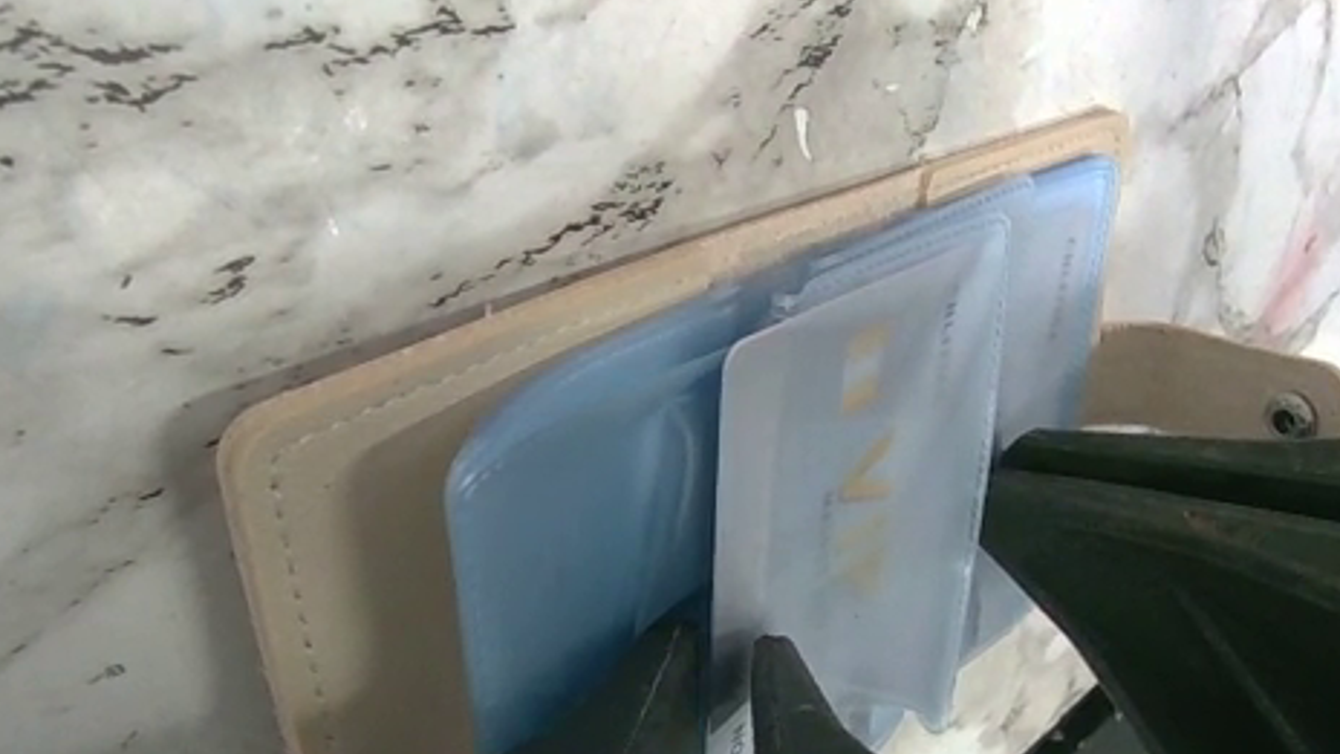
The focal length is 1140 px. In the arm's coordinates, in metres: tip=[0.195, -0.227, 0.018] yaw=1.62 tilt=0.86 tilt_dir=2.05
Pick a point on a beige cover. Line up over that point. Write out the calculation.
Beige cover: pixel (330, 466)
Going straight down, the gripper lands at: (710, 664)
Gap right in the image ≈ -0.043 m
Gap up in the image ≈ 0.046 m
Image right, in the arm's axes = (cos(yaw), sin(yaw)) = (cos(1.62), sin(1.62)) = (-0.049, 0.999)
Image up, in the arm's axes = (-sin(yaw), cos(yaw)) = (-0.999, -0.049)
Move = gap right × image right + gap up × image up = -0.043 × (-0.049, 0.999) + 0.046 × (-0.999, -0.049) = (-0.044, -0.045) m
Goal = tip + move = (0.195, -0.227) + (-0.044, -0.045) = (0.151, -0.272) m
Distance to move = √((-0.044)² + (-0.045)²) = 0.063 m
Lined up to begin with (within 0.02 m)? 0.063 ≥ 0.02, so no
